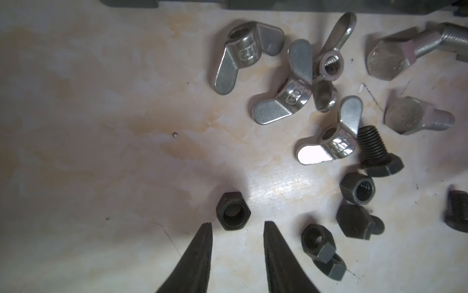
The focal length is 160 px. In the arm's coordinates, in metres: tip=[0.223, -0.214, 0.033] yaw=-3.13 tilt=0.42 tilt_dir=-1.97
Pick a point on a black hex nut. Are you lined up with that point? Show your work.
Black hex nut: pixel (233, 214)
Where the gripper would land: (232, 223)
Error right in the picture ≈ 0.001 m
Error up in the picture ≈ 0.003 m
Picture right, in the arm's axes = (cos(yaw), sin(yaw)) = (cos(-3.13), sin(-3.13)) = (-1.000, -0.012)
Picture up, in the arm's axes = (-sin(yaw), cos(yaw)) = (0.012, -1.000)
Move = error right × picture right + error up × picture up = 0.001 × (-1.000, -0.012) + 0.003 × (0.012, -1.000) = (-0.001, -0.003) m
New position = tip + move = (0.223, -0.214) + (-0.001, -0.003) = (0.222, -0.217) m
Distance to move = √((-0.001)² + (-0.003)²) = 0.003 m
Lined up (within 0.02 m)? 0.003 < 0.02, so yes
